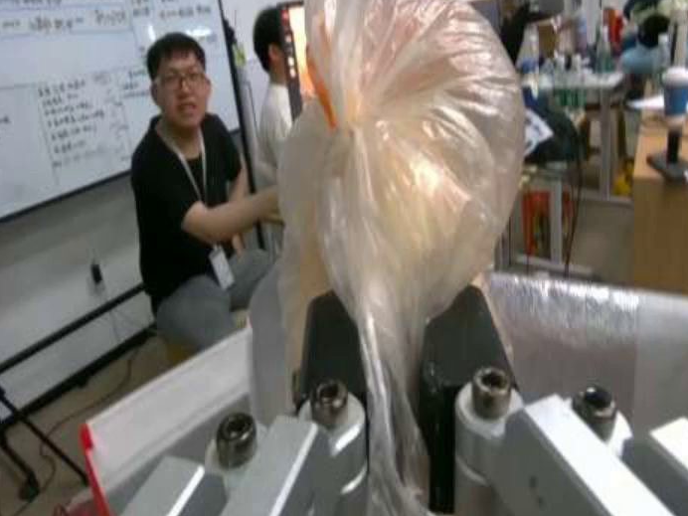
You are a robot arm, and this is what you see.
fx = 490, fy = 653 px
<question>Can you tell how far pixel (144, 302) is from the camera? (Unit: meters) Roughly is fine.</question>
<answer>Approx. 2.79 m.</answer>
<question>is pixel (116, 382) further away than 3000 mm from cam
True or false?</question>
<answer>False.</answer>
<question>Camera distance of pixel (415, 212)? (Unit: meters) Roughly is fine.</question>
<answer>Approx. 0.12 m.</answer>
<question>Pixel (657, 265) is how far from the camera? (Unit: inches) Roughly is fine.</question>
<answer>Approx. 51 in.</answer>
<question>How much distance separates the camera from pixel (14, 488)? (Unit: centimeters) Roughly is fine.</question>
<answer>Approx. 199 cm.</answer>
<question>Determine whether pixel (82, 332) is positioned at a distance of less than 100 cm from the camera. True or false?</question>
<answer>False.</answer>
